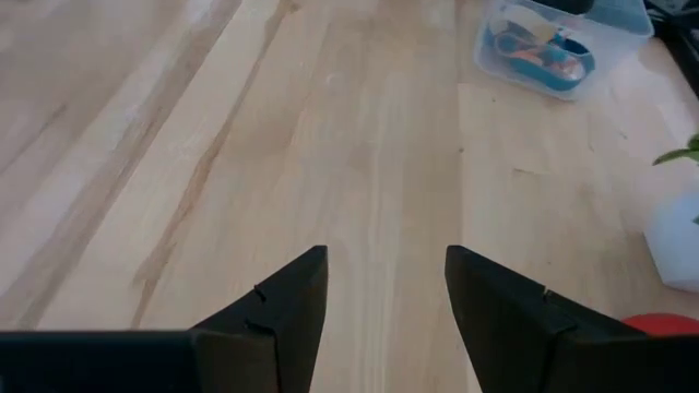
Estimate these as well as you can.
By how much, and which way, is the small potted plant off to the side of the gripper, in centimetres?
right 22.7cm
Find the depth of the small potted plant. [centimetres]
about 25.9cm
